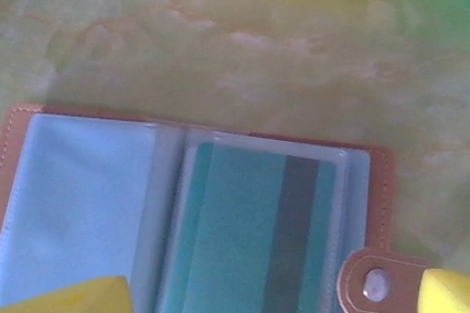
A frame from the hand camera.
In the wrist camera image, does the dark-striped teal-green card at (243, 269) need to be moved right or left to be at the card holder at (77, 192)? Left.
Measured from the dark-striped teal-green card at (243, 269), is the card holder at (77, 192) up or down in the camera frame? Up.
